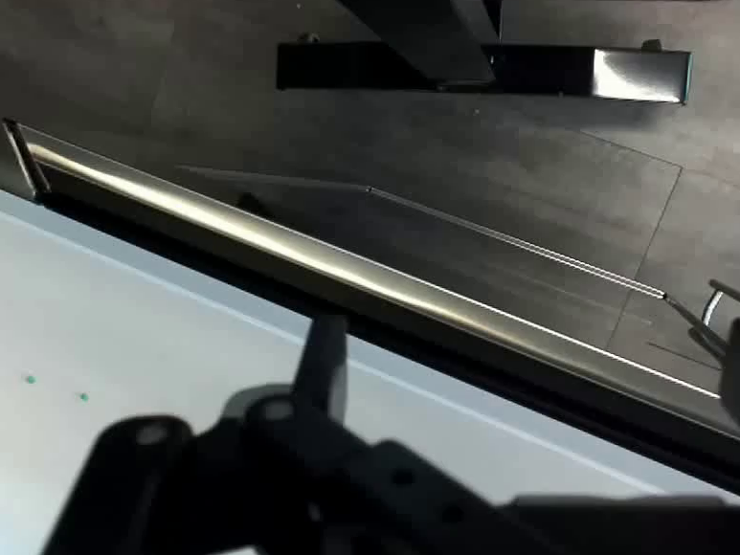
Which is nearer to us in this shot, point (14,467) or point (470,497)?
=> point (470,497)
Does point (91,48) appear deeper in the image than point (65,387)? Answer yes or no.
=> yes
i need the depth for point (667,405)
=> roughly 0.361 metres
